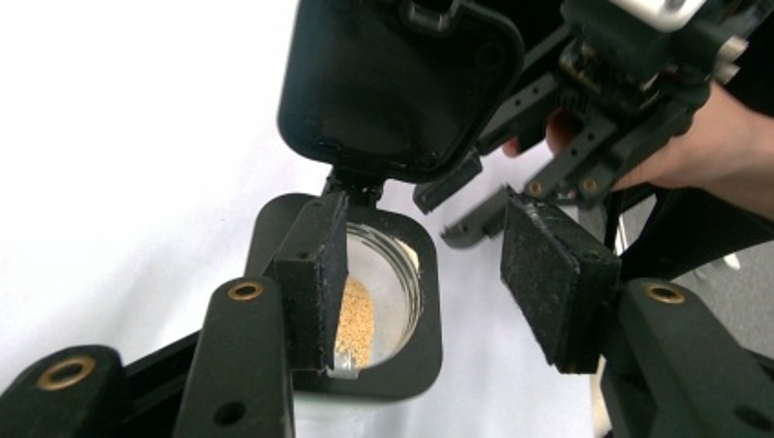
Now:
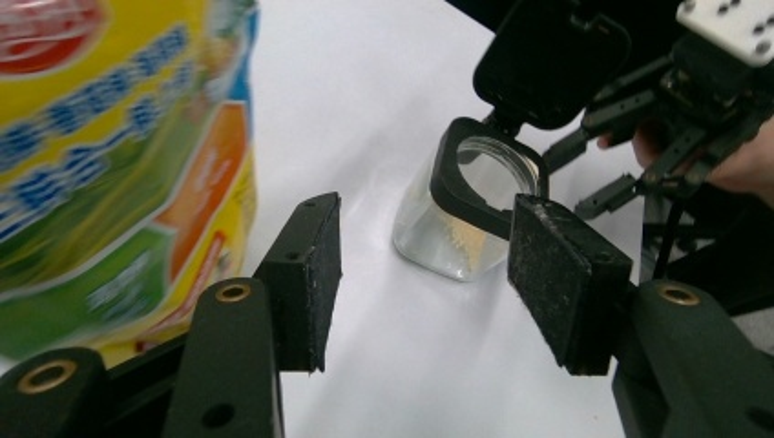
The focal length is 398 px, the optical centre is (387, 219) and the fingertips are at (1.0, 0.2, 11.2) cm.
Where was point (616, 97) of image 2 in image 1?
[512, 91]
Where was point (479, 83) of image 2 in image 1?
[292, 132]
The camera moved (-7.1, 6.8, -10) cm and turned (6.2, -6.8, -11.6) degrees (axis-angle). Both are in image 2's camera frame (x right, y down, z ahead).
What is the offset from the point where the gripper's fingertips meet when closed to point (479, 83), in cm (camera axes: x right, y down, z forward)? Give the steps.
Same point in image 1: (292, 132)
Lens distortion: small
Without the rotation = (292, 132) rotated by (-6.2, 6.8, 11.6) degrees = (356, 165)
Disparity in x = 356 − 479 = -123 px
Pixels from centre = 356 − 387 = -31 px
Depth = (focal length × move right − pixels from centre × move ahead) / disparity = (398 × (-7.1) − (-31) × (-10)) / (-123) = (-2825.8 − 310) / (-123) = -3135.8 / (-123) = 25.5 cm
Right of the camera = (x − centre x) × depth / focal length = (479 − 387) × 25.5 / 398 = 5.9 cm
Down from the camera = (y − centre y) × depth / focal length = (83 − 219) × 25.5 / 398 = -8.7 cm
From the fingertips = (right, down, depth) − fingertips = (5.9, -8.7, 25.5) − (1.0, 0.2, 11.2) = (4.9, -8.9, 14.3) cm
If I closed now, would that point be between the fingertips? no
